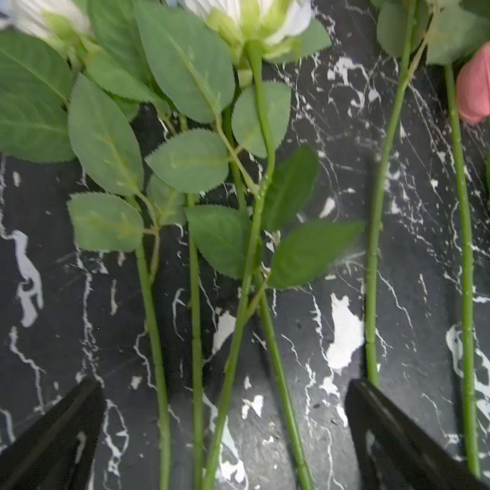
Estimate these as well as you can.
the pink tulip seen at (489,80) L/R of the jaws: right
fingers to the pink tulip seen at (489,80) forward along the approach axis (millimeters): 137
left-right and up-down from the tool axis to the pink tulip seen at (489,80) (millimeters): 169 to the right / 94 up
